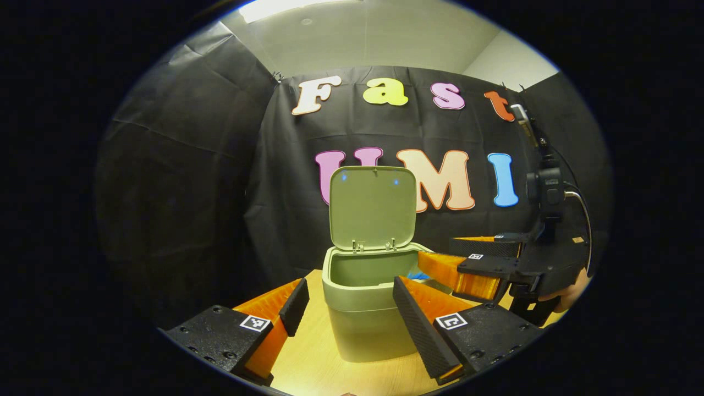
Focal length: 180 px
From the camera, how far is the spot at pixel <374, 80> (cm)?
72.2
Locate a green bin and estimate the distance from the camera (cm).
<360, 324>, 18.6 centimeters
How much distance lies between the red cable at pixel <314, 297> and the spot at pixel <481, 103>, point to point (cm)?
Not found
